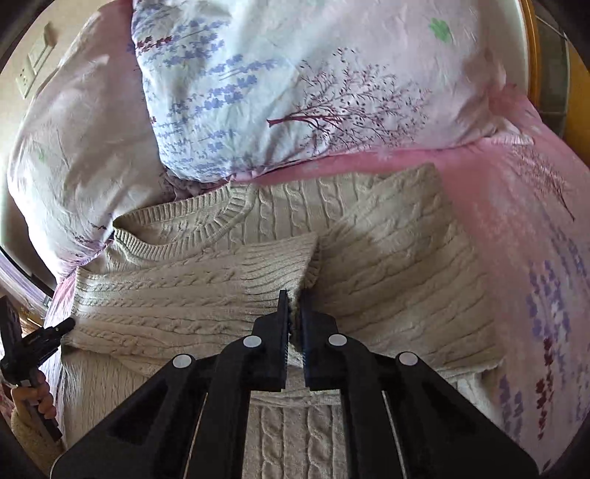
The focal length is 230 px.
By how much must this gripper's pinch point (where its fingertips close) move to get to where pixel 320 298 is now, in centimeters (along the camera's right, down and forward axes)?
(1.4, -0.2, 0.0)

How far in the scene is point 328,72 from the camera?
0.469ft

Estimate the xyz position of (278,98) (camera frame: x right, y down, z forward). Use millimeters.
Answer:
(-13, -116, 161)

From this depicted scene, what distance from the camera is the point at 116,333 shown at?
15.1cm

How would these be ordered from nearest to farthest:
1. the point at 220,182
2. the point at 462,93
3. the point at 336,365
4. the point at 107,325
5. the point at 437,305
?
the point at 336,365, the point at 437,305, the point at 462,93, the point at 107,325, the point at 220,182

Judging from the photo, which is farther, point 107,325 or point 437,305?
point 107,325

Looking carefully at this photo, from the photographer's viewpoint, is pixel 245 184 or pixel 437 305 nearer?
pixel 437 305

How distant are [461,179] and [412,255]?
0.115m

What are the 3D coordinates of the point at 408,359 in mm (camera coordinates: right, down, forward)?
(39, 41, 64)

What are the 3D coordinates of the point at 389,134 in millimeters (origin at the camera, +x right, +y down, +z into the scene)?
(85, -94, 176)

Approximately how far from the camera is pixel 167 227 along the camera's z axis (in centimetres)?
25.4

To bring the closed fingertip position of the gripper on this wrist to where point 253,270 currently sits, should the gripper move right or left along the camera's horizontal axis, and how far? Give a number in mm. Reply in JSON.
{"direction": "left", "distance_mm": 30}

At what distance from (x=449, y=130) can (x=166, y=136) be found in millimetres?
285

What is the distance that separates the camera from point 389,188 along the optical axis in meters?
0.135

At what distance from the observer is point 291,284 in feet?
0.443

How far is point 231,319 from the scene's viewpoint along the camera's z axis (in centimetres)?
13.3

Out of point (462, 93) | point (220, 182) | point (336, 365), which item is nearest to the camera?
point (336, 365)

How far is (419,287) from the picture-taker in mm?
111

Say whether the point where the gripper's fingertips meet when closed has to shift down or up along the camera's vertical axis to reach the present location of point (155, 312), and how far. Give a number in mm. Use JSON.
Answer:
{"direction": "down", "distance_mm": 23}

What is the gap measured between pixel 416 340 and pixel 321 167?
17.8cm

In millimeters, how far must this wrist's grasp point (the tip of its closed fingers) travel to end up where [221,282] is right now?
62

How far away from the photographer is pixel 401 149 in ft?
0.632

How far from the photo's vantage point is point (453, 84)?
0.411 feet

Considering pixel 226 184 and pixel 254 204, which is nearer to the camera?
pixel 254 204

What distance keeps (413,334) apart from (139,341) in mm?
195

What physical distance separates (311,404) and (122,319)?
184 mm

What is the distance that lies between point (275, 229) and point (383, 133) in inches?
5.05
